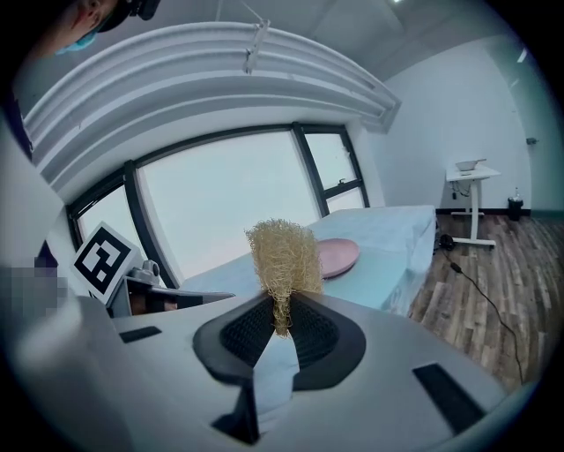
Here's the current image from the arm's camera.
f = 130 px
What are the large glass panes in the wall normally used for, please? Letting in daylight
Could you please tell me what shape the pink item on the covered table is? It is round.
Where along the depth axis is point column 369, row 132, counting from the camera? approximately 1.410 metres
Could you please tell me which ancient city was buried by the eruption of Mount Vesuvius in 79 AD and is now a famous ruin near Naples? Pompeii
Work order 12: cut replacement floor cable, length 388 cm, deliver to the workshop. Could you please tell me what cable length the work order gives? The work order gives a cable length of 388 cm.
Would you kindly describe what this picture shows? A gripper holds a bundle of yellowish, fibrous material in a room with large windows, a covered table with a pink item on it, and a wood-look floor.
